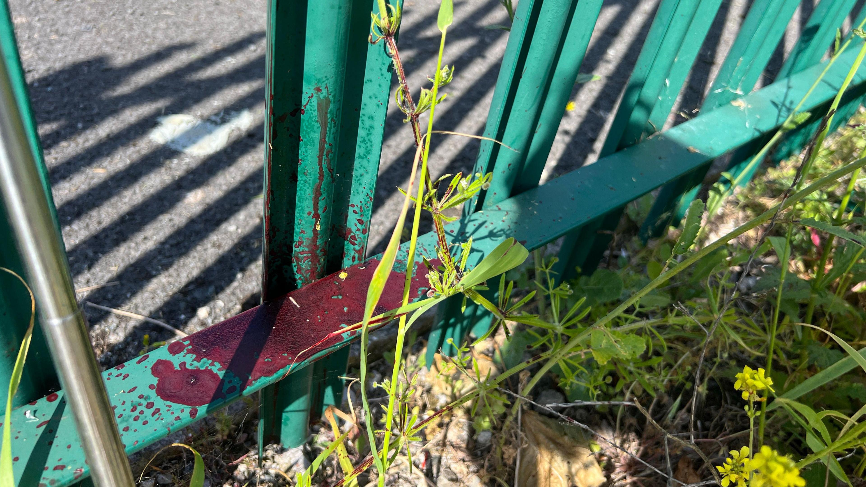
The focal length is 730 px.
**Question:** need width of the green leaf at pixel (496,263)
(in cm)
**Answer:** 1.3 centimetres.

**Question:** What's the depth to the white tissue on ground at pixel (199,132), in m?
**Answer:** 0.810 metres.

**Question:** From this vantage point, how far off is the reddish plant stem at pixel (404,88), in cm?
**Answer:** 37.0 centimetres.

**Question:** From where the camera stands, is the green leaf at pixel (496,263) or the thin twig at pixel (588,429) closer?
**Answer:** The green leaf.

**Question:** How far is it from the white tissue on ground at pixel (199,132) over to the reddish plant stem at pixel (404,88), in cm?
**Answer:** 50.6 centimetres.

